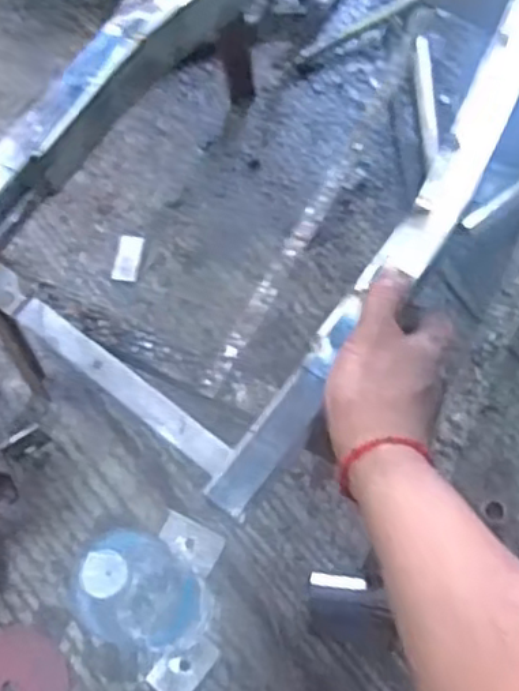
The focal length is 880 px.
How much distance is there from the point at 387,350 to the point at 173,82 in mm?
591

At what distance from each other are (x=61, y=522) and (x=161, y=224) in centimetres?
32.3

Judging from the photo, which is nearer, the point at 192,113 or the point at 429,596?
the point at 429,596

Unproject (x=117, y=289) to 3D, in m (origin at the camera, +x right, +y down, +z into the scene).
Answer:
(-0.147, -0.058, 0.916)

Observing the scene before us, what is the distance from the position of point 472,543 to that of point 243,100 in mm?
672

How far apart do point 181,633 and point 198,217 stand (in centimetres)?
41.9

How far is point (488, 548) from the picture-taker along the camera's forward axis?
40.1 cm

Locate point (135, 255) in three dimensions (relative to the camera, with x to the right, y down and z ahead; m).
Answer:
(-0.130, -0.095, 0.923)

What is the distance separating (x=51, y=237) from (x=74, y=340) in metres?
0.386

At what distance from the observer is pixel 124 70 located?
59.8 centimetres

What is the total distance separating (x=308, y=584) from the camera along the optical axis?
797 mm

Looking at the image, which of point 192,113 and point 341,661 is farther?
point 192,113

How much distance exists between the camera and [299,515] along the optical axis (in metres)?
0.821

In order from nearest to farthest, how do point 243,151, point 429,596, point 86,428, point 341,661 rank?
1. point 429,596
2. point 341,661
3. point 86,428
4. point 243,151

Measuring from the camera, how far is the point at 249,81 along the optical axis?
0.952 metres

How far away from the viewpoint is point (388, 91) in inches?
38.13

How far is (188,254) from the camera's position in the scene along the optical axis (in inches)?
36.55

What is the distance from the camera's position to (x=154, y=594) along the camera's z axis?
0.771 metres

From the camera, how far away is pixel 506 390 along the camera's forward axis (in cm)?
86.3

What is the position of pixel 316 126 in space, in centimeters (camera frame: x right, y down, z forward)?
(6.3, -24.1, 96.2)

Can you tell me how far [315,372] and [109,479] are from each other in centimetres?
38.9

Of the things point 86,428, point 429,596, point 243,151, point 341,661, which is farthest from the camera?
point 243,151

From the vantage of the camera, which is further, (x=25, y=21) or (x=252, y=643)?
(x=25, y=21)
